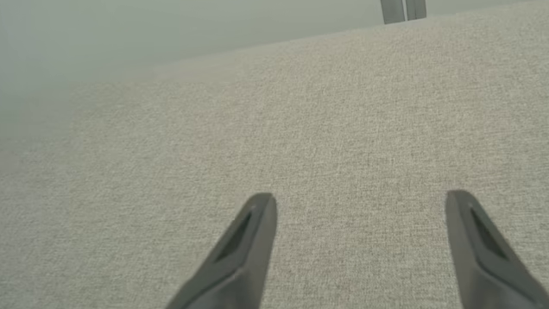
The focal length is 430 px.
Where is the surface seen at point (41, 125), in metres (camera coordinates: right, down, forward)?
(-0.236, -0.029, 0.479)

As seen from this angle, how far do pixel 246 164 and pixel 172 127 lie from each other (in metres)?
0.11

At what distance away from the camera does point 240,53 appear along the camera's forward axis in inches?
19.02

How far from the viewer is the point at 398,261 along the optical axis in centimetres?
20.1

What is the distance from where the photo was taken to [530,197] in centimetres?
20.1

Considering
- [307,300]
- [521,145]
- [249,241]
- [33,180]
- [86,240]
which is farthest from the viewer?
[33,180]

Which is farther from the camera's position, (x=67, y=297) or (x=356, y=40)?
(x=356, y=40)

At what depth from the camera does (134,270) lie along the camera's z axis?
260 millimetres

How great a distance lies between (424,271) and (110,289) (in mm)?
176

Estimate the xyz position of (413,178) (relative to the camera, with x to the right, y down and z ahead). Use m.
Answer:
(0.080, 0.014, 0.236)

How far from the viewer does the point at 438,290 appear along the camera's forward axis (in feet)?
0.60

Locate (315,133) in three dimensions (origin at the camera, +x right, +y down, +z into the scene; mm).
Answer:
(29, -15, 299)

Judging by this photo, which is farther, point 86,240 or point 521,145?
point 86,240

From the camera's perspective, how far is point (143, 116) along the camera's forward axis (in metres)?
0.41

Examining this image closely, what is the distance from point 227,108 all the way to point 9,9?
0.76 metres

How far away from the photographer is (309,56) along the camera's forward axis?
418 mm

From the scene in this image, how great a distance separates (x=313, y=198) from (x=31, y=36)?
35.22 inches

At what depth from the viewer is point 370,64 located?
0.36m

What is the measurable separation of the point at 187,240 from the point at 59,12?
789 millimetres

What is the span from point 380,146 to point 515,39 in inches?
6.42

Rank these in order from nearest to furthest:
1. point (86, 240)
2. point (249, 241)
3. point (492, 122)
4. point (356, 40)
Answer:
point (249, 241), point (492, 122), point (86, 240), point (356, 40)

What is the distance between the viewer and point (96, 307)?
0.822 feet

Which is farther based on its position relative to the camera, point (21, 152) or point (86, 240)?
point (21, 152)
